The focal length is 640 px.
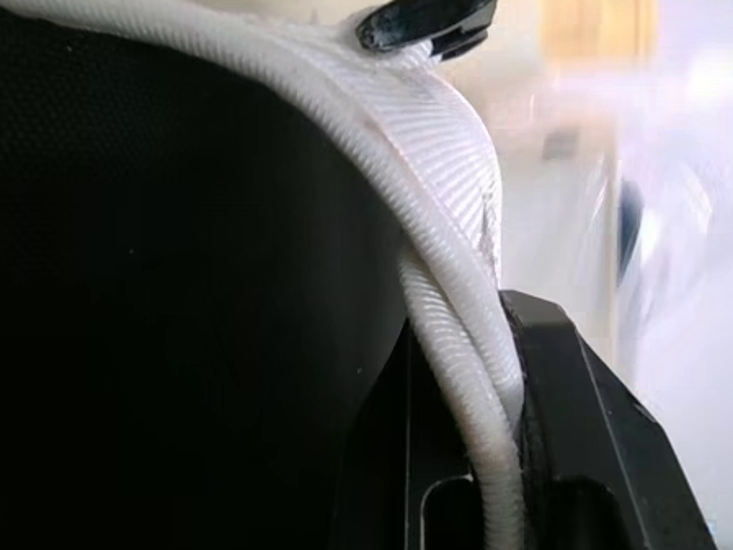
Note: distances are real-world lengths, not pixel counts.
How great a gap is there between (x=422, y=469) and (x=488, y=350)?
0.044ft

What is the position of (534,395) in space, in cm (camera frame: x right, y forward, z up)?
(1.7, 6.3, -1.2)

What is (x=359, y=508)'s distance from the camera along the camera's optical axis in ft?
0.187

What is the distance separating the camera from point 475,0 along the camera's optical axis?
0.091 meters

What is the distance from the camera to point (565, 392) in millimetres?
64

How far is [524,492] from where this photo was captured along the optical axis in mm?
61

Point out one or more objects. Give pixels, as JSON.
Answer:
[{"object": "white strap", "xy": [444, 180]}]

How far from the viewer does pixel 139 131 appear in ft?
0.257

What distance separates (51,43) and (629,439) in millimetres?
73

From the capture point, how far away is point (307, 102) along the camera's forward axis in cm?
6.2

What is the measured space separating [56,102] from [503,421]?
0.059 metres

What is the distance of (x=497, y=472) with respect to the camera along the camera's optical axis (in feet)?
0.199

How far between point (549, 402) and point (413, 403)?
14mm

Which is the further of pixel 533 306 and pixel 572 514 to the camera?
pixel 533 306

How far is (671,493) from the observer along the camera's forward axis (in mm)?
57

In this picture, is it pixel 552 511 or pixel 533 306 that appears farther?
pixel 533 306

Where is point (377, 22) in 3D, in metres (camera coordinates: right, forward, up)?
(0.002, 0.086, 0.034)
